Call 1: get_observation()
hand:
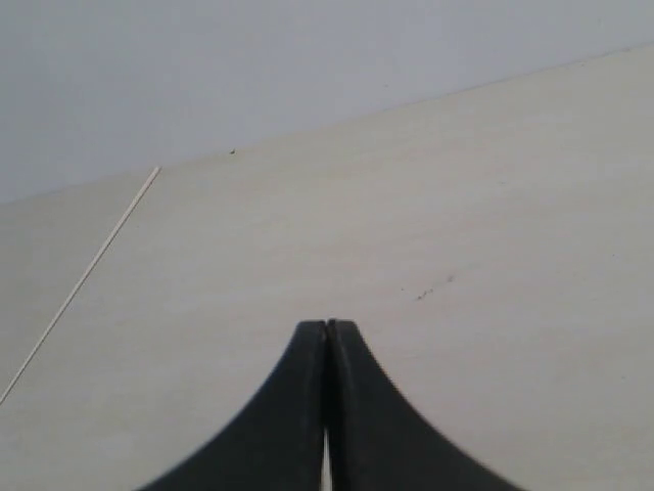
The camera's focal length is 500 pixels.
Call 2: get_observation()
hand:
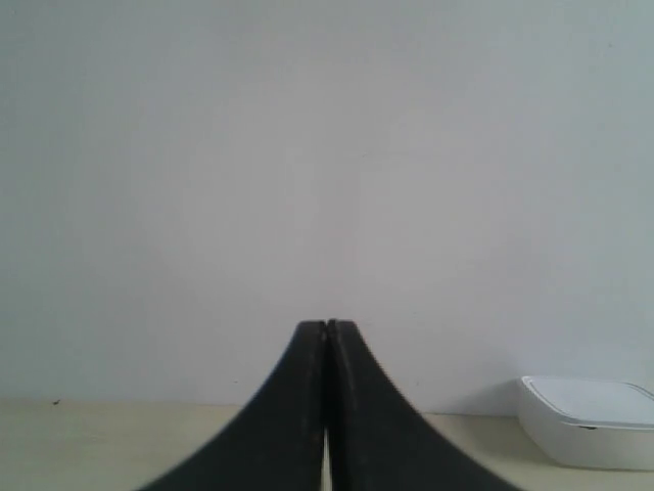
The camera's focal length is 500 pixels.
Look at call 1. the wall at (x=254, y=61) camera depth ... 25 in.
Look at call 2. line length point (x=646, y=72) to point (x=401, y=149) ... 13 in.
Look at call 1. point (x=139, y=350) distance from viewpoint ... 17 in.
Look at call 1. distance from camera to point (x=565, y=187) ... 17 in.
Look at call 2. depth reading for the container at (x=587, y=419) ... 24 in.
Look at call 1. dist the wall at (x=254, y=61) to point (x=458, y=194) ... 12 in.
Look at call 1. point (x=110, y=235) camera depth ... 24 in.
